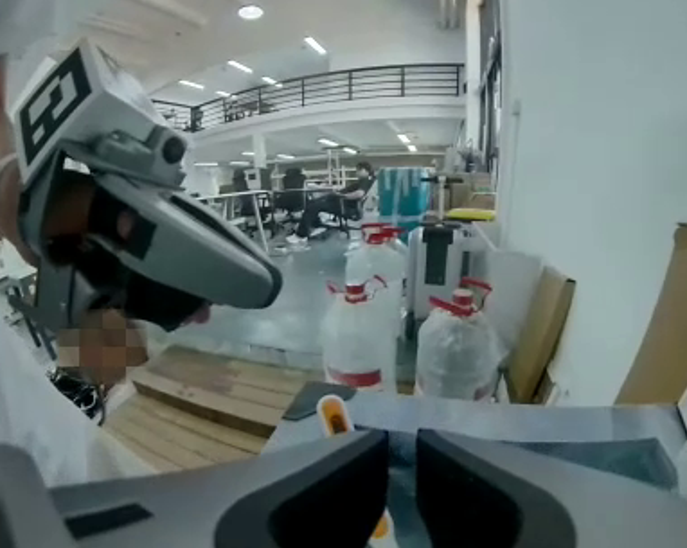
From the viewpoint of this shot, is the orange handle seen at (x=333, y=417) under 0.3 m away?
Yep

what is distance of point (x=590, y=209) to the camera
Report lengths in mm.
529 mm

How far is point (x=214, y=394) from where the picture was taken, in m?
1.177 m

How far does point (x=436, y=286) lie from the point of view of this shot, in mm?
1129 mm

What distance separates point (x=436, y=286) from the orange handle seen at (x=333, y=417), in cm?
99.1 cm

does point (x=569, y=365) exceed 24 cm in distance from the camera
Yep

